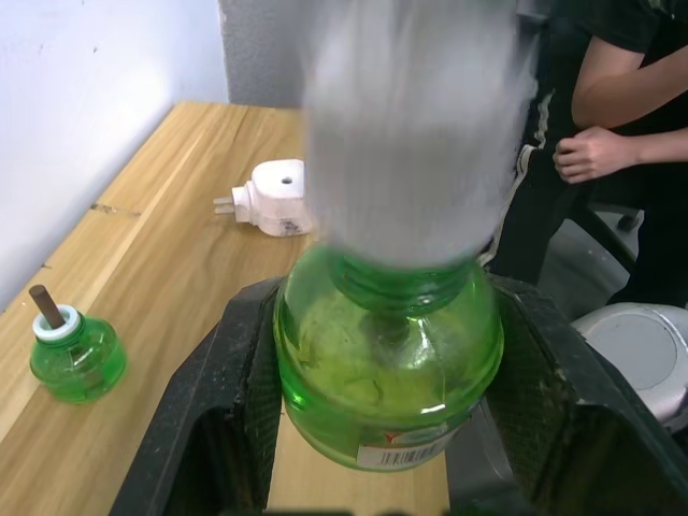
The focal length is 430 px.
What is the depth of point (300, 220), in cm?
34.2
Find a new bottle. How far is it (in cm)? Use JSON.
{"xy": [388, 370], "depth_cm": 6.7}
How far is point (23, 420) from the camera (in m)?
0.227
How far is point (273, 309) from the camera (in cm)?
7.9
